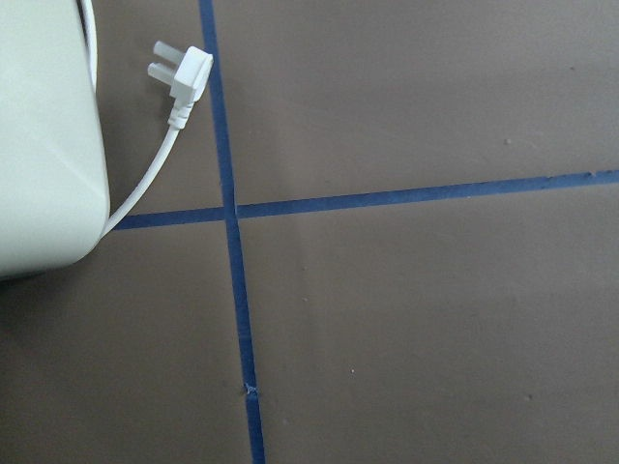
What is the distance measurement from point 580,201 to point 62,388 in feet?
1.338

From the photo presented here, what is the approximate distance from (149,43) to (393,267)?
240 mm

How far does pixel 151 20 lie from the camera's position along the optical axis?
12.79 inches

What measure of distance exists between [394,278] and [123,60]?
0.254 metres

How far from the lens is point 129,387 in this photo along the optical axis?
334 millimetres

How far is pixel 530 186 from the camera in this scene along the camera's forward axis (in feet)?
1.081

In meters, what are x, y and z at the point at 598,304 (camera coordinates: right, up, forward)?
(0.214, -0.052, 0.333)

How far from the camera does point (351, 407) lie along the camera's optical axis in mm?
335

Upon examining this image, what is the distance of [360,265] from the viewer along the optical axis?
331 mm

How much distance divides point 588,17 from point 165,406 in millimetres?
422

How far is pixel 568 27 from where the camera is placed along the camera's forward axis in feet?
1.066

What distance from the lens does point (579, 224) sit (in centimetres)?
33.1

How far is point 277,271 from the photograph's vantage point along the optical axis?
331 mm

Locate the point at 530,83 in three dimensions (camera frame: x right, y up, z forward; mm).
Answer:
(160, 110, 327)

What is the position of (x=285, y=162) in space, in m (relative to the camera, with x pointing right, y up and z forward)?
(-0.018, 0.052, 0.328)

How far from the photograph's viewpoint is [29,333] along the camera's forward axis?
1.092 ft

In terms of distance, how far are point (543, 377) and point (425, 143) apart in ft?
0.641

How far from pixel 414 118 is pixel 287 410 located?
23.5 cm
